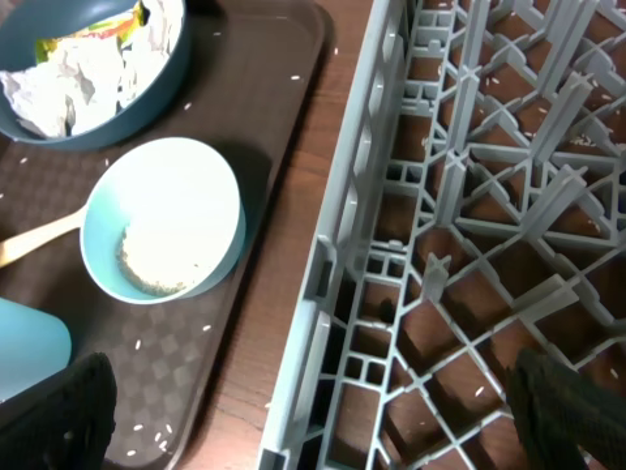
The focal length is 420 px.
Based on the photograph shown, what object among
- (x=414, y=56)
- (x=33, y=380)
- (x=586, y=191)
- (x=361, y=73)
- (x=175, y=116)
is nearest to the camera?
(x=361, y=73)

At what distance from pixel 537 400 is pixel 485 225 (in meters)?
0.200

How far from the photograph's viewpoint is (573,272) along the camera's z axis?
250 mm

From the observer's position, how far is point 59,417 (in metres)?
0.078

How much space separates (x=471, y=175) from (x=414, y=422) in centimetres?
16.4

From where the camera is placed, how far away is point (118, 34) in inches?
15.11

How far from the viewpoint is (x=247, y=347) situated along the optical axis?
295 millimetres

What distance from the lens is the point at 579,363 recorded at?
239mm

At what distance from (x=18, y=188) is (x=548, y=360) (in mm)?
441

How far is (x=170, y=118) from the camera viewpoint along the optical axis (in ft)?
1.215

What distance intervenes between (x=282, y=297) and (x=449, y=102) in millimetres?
187

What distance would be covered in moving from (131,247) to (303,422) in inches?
7.69

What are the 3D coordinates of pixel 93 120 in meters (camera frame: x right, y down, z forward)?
(-0.188, -0.098, 0.355)

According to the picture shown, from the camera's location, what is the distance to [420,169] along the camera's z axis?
29.6 cm

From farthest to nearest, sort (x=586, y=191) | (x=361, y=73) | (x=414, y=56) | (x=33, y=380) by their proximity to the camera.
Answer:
(x=414, y=56), (x=33, y=380), (x=586, y=191), (x=361, y=73)

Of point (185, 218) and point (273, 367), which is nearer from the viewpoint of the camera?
point (273, 367)

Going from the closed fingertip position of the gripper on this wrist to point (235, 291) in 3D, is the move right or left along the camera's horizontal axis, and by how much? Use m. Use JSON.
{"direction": "left", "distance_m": 0.053}

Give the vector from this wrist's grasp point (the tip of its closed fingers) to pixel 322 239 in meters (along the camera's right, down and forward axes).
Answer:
(0.007, -0.032, 0.110)

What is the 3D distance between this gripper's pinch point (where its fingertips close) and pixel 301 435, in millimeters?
129

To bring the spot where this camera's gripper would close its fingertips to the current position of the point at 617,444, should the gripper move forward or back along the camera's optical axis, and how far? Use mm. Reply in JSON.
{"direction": "back", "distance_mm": 29}

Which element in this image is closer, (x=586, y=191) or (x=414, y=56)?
(x=586, y=191)

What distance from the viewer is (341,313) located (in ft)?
0.878

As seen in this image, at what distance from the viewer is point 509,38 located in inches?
12.66

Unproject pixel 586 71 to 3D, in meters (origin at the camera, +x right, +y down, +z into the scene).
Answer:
(0.191, -0.115, 0.297)

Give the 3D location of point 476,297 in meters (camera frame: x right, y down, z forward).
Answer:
(0.105, 0.040, 0.273)

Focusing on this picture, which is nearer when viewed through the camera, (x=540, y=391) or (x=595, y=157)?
(x=540, y=391)

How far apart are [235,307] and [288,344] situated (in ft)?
0.399
